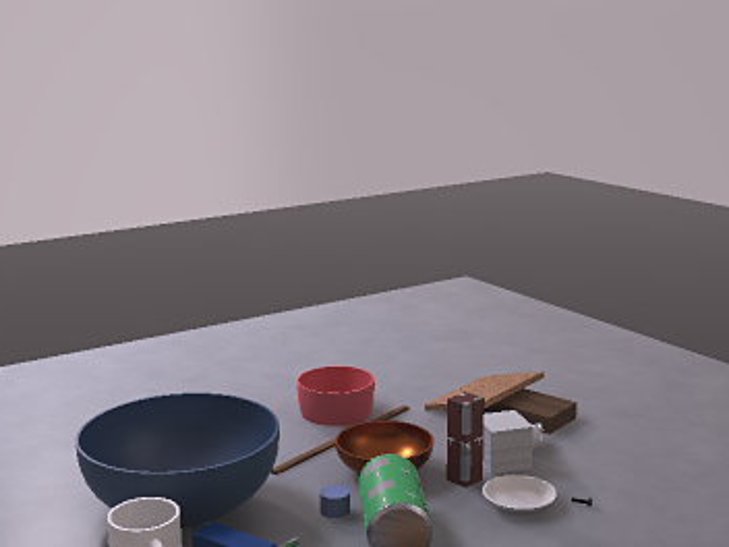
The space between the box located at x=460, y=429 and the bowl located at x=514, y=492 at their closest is 2.5 centimetres.
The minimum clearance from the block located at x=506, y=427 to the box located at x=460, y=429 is 1.7 centimetres.
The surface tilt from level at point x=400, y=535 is 90°.
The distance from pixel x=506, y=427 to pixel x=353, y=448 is 18.7 centimetres.
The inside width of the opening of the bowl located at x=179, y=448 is 21.1 centimetres.
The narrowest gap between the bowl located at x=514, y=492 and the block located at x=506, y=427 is 3.6 centimetres.
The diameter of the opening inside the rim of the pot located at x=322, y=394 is 10.0 centimetres.
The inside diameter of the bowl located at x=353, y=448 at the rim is 11.0 centimetres.
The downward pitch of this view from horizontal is 15°.
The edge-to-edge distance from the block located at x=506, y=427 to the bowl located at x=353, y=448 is 5.8 centimetres.
